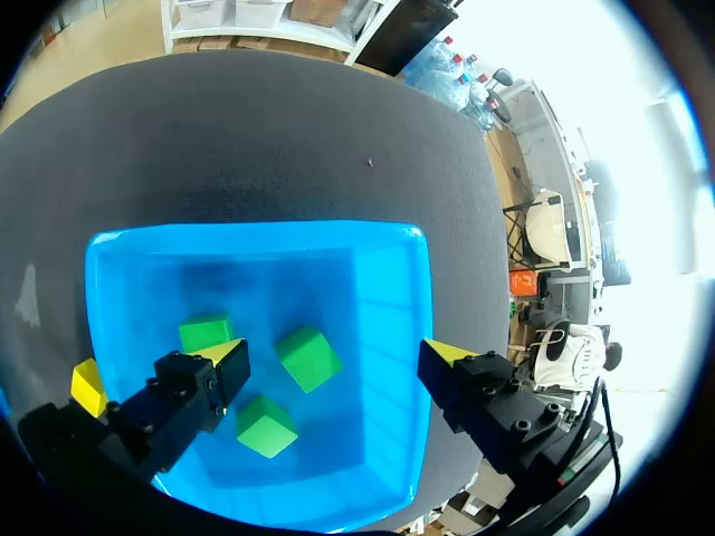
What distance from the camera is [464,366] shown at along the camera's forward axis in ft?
0.215

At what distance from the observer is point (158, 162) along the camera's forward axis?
0.420 feet

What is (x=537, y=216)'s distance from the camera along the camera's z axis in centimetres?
107.6

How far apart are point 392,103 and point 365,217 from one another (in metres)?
0.147

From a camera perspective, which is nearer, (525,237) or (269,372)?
(269,372)

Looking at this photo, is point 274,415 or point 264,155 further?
point 264,155

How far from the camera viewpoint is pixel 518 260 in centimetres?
144.6

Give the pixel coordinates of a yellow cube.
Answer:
(88, 385)

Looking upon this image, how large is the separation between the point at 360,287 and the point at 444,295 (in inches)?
3.98

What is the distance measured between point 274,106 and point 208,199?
99mm

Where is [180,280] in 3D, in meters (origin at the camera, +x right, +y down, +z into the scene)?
(-0.107, 0.013, 0.129)

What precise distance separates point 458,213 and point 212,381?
26.0cm

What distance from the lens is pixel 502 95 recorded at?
1.405 m

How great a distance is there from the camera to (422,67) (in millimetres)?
1003

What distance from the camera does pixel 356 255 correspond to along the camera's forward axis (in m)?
0.171

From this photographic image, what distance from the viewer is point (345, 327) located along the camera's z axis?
17.0 cm

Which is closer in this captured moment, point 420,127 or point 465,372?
point 465,372

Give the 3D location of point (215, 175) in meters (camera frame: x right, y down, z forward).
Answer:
(-0.093, -0.062, 0.147)
